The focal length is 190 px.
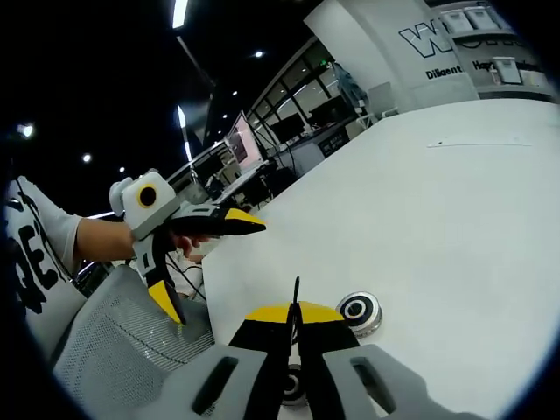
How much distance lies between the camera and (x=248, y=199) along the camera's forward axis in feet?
11.15

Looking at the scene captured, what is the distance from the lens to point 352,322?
0.427 ft

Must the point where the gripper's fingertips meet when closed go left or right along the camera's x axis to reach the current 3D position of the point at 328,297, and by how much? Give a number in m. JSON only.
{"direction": "right", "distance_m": 0.041}

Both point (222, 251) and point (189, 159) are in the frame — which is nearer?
point (222, 251)

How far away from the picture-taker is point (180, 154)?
4.11 meters

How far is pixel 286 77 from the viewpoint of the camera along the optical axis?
324.2cm

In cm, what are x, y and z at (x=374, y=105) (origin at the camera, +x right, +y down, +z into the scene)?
(107.4, -137.9, 184.3)

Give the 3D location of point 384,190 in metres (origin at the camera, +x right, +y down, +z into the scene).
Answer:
(0.175, -0.046, 0.303)

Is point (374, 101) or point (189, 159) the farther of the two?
point (189, 159)

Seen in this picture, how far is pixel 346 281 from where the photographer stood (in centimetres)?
19.6

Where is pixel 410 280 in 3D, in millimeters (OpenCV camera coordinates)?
(119, 63, 144)

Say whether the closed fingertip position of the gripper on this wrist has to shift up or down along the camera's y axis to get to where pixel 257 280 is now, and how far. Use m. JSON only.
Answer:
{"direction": "down", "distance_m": 0.046}

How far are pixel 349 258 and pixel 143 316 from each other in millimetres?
341

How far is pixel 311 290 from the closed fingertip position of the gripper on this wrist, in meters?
0.10

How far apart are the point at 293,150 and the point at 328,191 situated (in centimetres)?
201.2

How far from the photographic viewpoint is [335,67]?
5.661 feet

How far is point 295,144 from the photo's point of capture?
2.30 meters

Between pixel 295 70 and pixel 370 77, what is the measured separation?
2.03m

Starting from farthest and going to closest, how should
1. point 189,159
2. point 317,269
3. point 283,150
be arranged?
point 189,159
point 283,150
point 317,269

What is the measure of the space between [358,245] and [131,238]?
30.5cm

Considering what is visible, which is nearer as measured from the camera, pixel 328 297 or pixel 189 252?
pixel 328 297

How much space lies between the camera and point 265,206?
64.4cm

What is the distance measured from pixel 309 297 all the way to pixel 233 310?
0.13m

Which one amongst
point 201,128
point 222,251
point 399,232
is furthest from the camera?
point 201,128

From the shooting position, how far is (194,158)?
4410 mm

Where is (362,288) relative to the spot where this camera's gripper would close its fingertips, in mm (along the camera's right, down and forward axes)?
(74, 14, 48)
